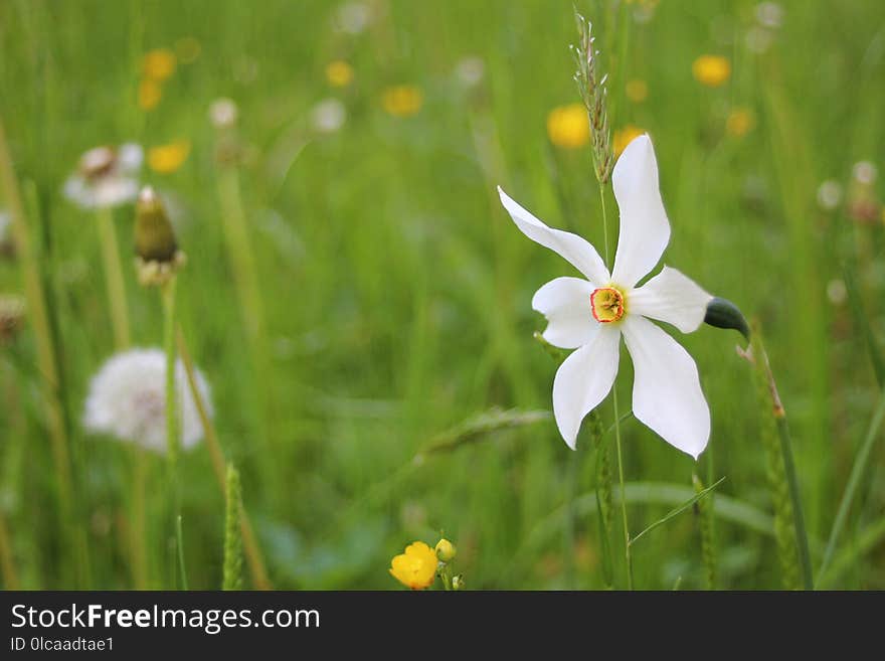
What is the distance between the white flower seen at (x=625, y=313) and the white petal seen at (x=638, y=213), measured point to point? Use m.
approximately 0.022 m
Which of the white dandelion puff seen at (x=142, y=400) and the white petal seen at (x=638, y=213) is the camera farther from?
the white dandelion puff
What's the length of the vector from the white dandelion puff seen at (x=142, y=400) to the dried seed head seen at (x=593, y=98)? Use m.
approximately 0.248 m
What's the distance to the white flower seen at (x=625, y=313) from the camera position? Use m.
approximately 0.262 m
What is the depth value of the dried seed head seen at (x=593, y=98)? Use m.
approximately 0.247 m
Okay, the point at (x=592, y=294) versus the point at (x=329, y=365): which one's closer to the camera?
the point at (x=592, y=294)
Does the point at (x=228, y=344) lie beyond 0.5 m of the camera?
yes
